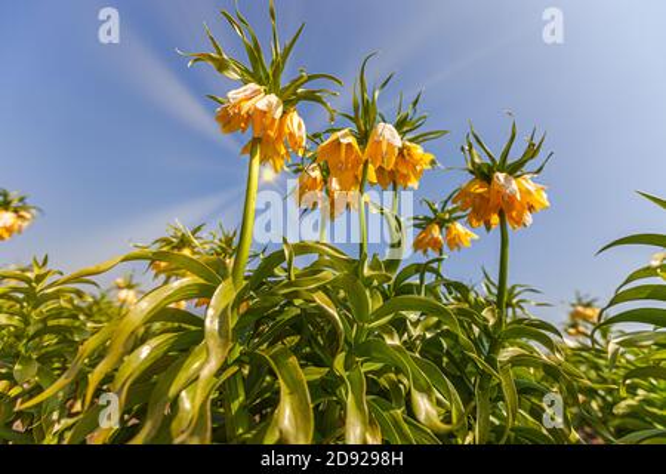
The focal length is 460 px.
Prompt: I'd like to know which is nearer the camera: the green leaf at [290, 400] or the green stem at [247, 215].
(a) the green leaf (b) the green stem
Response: a

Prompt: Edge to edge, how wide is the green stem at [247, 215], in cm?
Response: 1.4 centimetres

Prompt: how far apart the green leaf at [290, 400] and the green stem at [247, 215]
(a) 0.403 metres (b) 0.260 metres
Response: b

